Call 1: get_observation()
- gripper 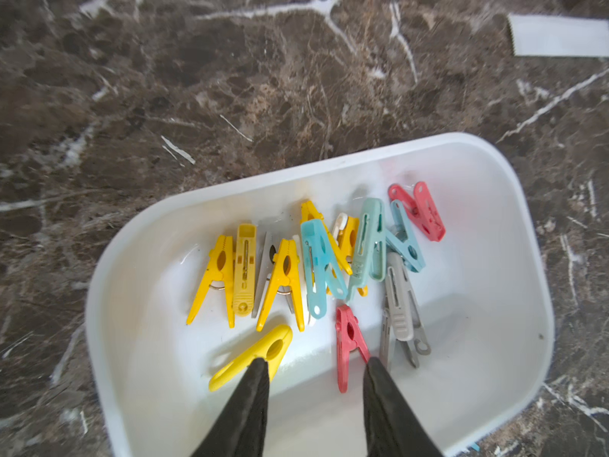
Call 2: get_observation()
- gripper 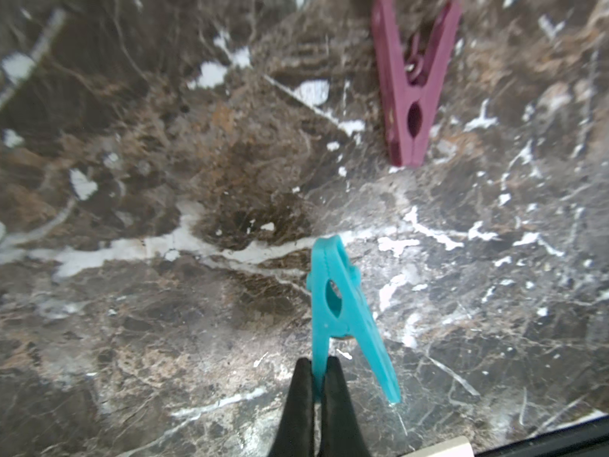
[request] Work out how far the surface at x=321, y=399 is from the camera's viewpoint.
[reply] 85 mm from the camera.
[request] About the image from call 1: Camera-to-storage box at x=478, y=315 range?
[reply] Estimated at 203 mm.
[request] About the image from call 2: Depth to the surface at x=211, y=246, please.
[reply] 111 mm from the camera.
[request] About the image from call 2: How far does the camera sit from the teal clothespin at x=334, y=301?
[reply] That's 77 mm.
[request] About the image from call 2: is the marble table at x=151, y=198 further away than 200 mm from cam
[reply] No
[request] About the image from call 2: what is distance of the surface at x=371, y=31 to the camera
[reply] Close to 96 mm.
